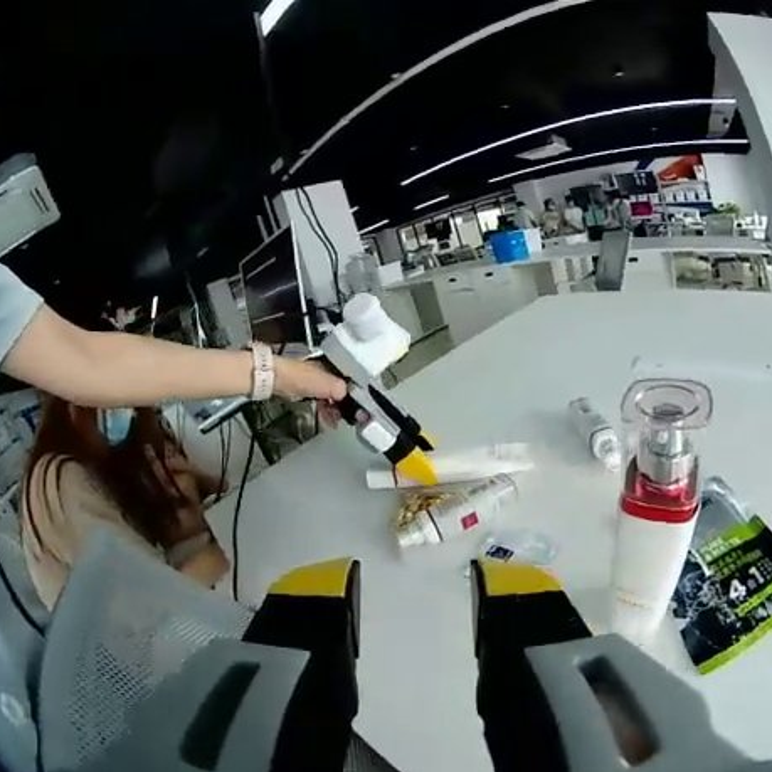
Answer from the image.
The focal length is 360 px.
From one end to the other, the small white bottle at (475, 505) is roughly 11.6 cm.
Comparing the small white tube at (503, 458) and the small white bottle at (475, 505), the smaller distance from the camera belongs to the small white bottle.
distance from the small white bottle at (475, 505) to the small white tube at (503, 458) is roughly 8.2 cm
